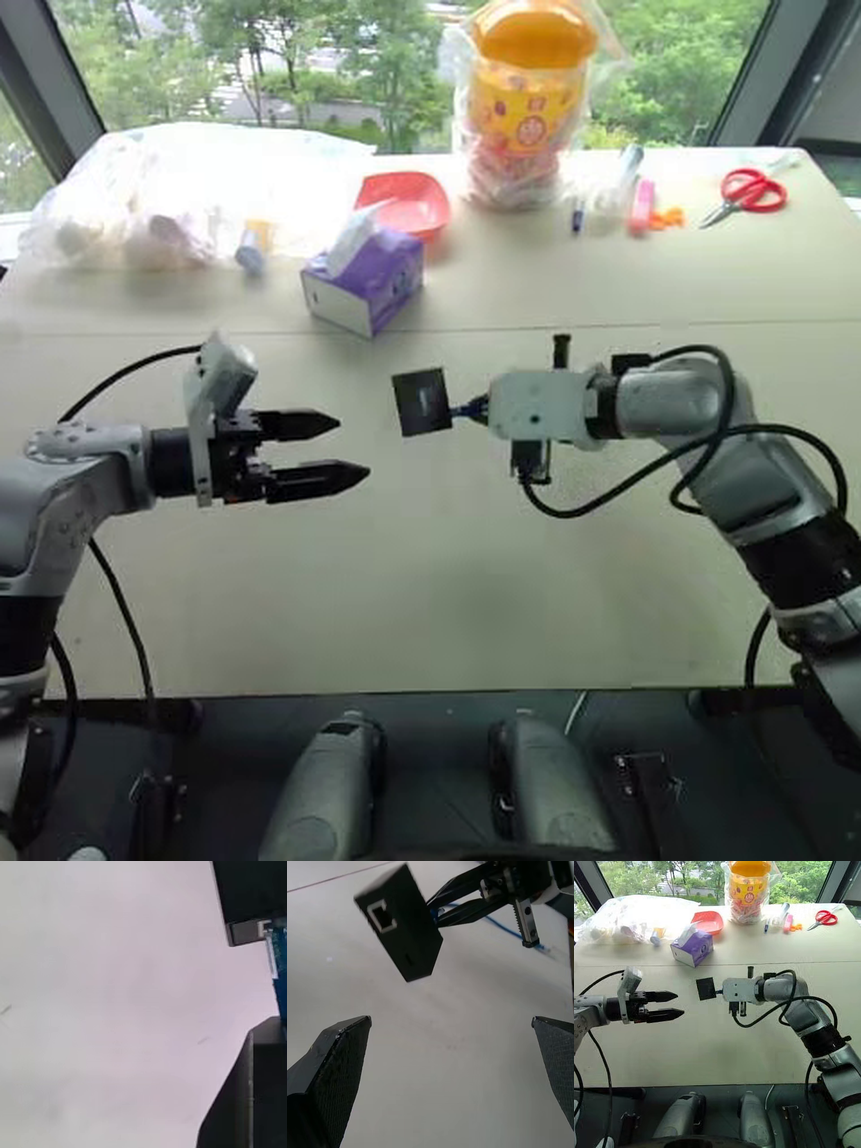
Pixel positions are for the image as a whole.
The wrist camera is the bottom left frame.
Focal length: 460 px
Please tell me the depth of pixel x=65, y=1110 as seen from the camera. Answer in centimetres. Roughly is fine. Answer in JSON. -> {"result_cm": 15}
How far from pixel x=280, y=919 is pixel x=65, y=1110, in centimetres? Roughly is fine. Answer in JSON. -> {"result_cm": 9}
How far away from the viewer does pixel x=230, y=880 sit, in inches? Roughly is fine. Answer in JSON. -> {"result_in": 4}
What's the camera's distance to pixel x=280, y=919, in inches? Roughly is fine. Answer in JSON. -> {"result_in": 3}
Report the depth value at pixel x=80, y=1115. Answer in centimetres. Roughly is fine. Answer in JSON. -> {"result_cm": 15}
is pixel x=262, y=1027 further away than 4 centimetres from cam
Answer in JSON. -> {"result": true}
